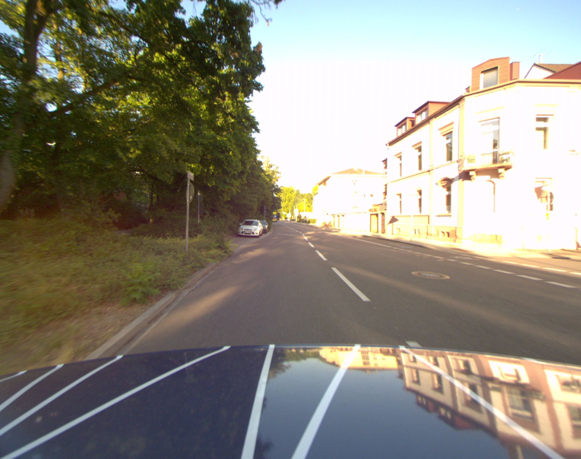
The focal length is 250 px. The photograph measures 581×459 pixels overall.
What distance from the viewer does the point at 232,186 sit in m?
14.6

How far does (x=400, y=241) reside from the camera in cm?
1960

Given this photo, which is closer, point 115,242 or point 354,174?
point 115,242

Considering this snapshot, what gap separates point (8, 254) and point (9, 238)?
978mm

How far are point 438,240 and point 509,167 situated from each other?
6.54 metres

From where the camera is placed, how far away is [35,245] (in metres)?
5.91

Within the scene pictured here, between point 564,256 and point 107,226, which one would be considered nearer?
point 107,226

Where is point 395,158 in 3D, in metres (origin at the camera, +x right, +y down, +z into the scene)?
(10.27, -7.06, 25.77)

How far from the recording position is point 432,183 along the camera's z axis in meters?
19.9

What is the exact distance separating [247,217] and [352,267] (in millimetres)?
20575

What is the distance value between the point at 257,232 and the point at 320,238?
5145mm

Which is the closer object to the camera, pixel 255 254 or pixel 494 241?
pixel 255 254

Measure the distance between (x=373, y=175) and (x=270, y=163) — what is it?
25462mm

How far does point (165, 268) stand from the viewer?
575 cm

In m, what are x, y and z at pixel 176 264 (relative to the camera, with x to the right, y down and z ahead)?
(-2.96, 0.89, 6.36)

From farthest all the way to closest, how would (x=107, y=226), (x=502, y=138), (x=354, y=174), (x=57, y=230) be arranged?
(x=354, y=174) > (x=502, y=138) > (x=107, y=226) > (x=57, y=230)

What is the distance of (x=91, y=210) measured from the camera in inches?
314

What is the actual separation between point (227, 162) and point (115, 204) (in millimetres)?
17723

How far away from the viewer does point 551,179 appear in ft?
50.8

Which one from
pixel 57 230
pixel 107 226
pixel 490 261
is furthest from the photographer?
pixel 490 261

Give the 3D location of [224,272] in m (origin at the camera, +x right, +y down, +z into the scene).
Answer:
(-2.08, 1.33, 7.74)

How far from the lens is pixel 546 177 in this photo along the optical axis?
50.6ft

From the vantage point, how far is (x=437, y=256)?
1221 cm
